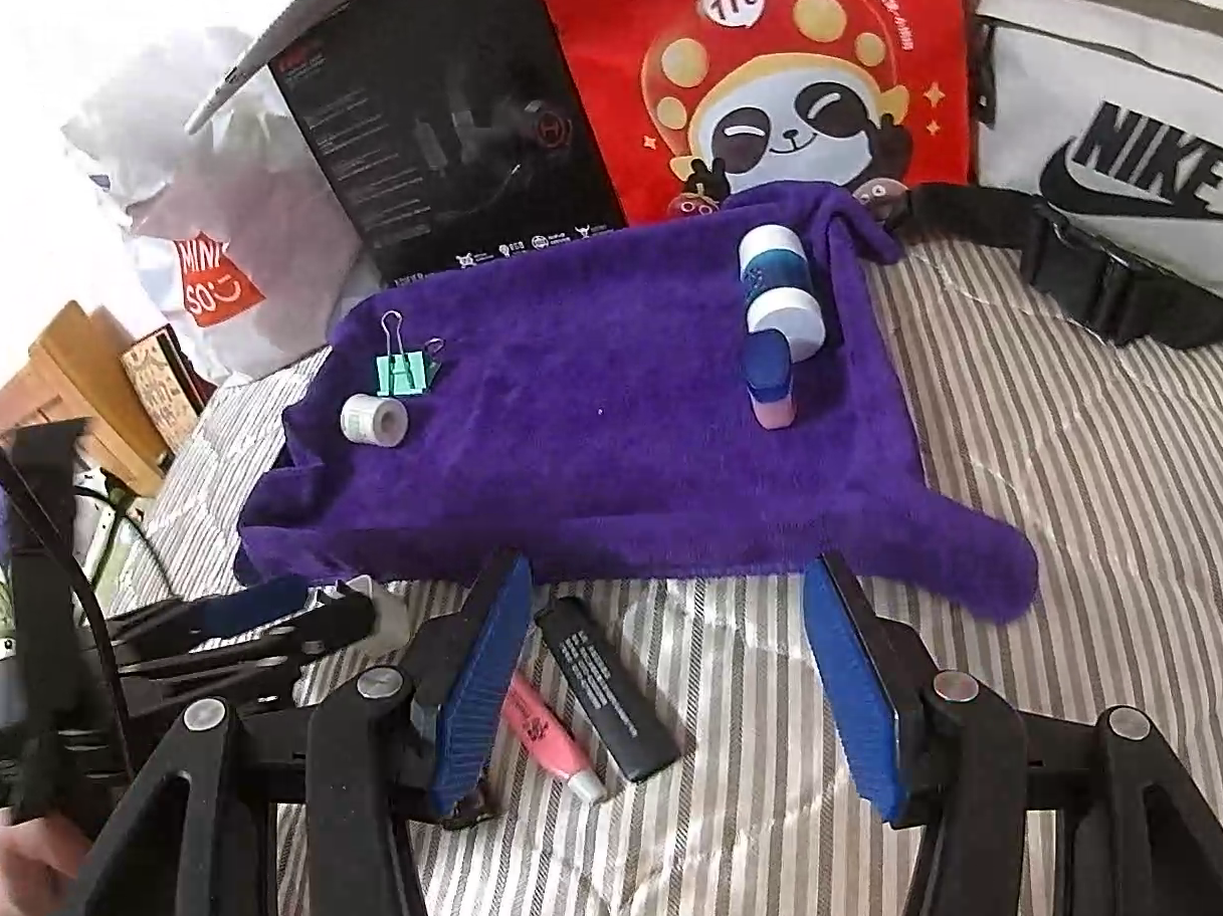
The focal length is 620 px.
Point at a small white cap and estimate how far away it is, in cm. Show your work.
Pixel: (786, 310)
Edge pixels: (757, 297), (823, 343)
Size in the image = √((823 - 757)² + (343 - 297)²) = 80 px
Actual size ≈ 3.8 cm
Depth = focal length · actual size / size in the image = 620 · 3.8 / 80 = 29.4 cm
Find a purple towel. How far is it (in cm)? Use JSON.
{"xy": [585, 428], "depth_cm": 30.5}
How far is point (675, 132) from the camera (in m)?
0.34
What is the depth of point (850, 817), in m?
0.16
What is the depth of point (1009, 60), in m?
0.27
